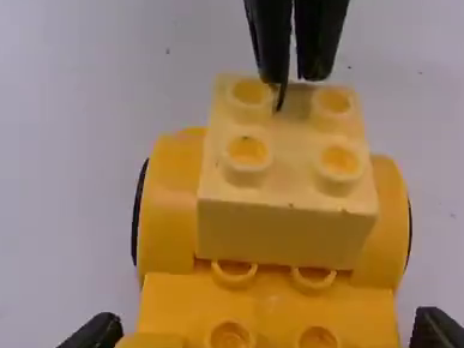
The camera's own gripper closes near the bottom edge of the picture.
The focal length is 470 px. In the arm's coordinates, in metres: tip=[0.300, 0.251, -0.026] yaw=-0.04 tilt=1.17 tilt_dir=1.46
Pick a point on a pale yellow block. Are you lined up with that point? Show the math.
Pale yellow block: pixel (287, 220)
Spot straight below the gripper: (273, 337)
Error right in the image ~ 0.000 m
Error up in the image ~ 0.012 m
Image right, in the arm's axes = (cos(yaw), sin(yaw)) = (cos(-0.04), sin(-0.04)) = (0.999, -0.040)
Image up, in the arm's axes = (-sin(yaw), cos(yaw)) = (0.040, 0.999)
Move = error right * image right + error up * image up = 0.000 * (0.999, -0.040) + 0.012 * (0.040, 0.999) = (0.000, 0.012) m
Goal = tip + move = (0.300, 0.251) + (0.000, 0.012) = (0.300, 0.263) m
Distance to move = sqrt(0.000**2 + 0.012**2) = 0.012 m
Lined up (within 0.02 m)? 0.012 < 0.02, so yes
